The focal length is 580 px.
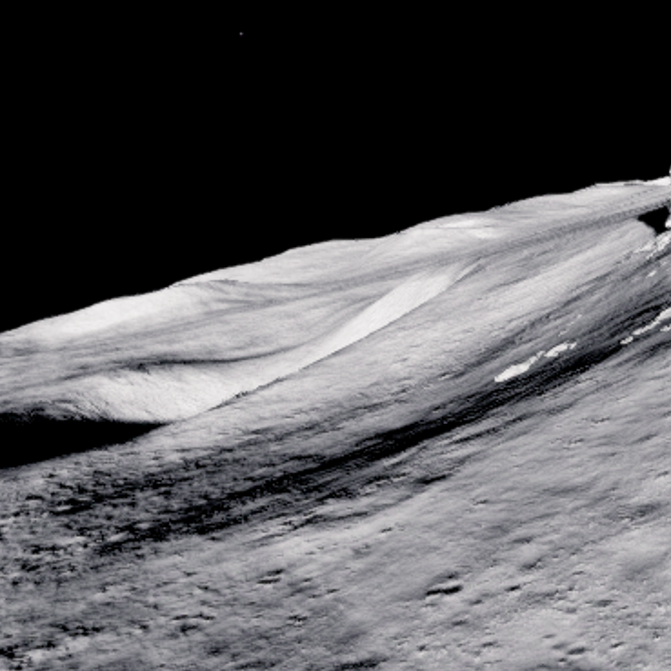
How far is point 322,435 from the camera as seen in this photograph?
127ft

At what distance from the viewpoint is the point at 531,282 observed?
55168 millimetres

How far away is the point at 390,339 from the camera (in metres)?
60.9

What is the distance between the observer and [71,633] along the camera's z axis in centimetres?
1820

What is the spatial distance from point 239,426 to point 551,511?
40.8m

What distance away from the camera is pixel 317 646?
1167 centimetres

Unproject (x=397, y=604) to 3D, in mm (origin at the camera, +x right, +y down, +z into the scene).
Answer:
(1318, 5835, 11792)

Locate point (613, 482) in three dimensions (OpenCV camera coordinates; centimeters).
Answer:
(634, 333, 1218)

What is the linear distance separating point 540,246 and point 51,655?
229 feet

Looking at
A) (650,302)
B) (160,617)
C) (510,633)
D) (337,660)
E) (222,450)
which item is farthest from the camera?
(222,450)

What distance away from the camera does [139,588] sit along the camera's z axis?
2018 cm

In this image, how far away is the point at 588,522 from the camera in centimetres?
1118

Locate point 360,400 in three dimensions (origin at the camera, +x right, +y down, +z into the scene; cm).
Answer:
(214, 533, 4579)

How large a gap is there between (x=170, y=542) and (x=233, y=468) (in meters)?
13.1

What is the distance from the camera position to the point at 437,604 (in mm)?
11060

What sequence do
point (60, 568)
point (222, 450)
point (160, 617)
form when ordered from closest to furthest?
point (160, 617), point (60, 568), point (222, 450)

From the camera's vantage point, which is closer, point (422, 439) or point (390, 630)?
point (390, 630)

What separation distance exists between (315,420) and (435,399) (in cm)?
1318

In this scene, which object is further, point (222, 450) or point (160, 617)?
point (222, 450)

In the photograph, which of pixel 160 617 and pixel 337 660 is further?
pixel 160 617

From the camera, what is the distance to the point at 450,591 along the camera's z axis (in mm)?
11268

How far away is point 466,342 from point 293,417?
15.6 metres

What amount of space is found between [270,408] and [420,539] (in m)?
40.3
